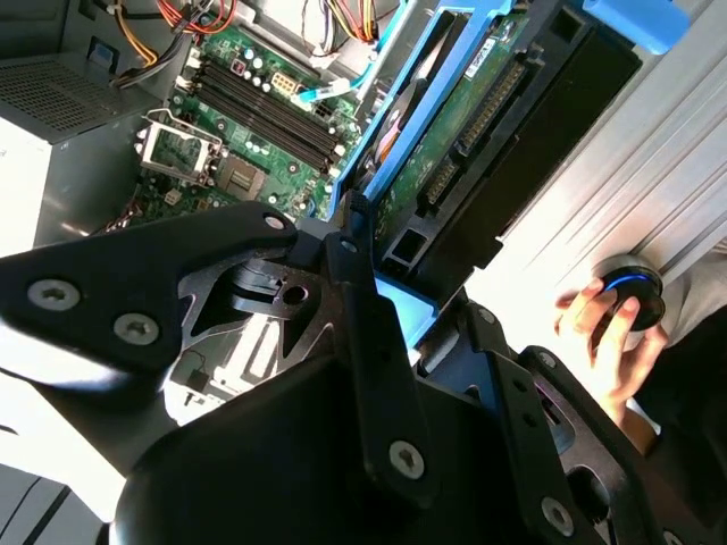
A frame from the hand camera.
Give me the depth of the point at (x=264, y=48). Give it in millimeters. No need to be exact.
Seen from the camera, the point at (x=264, y=48) lies at a depth of 379 millimeters.
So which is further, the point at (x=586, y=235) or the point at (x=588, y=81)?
When the point at (x=586, y=235) and the point at (x=588, y=81) are compared by camera distance, the farther is the point at (x=586, y=235).
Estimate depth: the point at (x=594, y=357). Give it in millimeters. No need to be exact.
Along the camera's viewing axis, the point at (x=594, y=357) is 444 millimeters out.
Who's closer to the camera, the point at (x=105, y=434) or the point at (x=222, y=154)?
Out of the point at (x=105, y=434) and the point at (x=222, y=154), closest to the camera is the point at (x=105, y=434).
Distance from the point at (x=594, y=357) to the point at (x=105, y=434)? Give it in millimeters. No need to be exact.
From the point at (x=105, y=434) to the point at (x=594, y=357) it is 470 millimeters.
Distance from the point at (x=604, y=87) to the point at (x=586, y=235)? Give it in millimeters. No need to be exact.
Measured in 3D, the distance from the point at (x=586, y=235) to the point at (x=604, y=87) is 391 millimeters.
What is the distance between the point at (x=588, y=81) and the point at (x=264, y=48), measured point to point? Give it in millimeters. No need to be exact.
The segment joining the point at (x=588, y=81) and the point at (x=264, y=48) has a length of 342 millimeters.
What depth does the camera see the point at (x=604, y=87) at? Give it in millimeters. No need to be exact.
The point at (x=604, y=87) is at a depth of 101 millimeters.
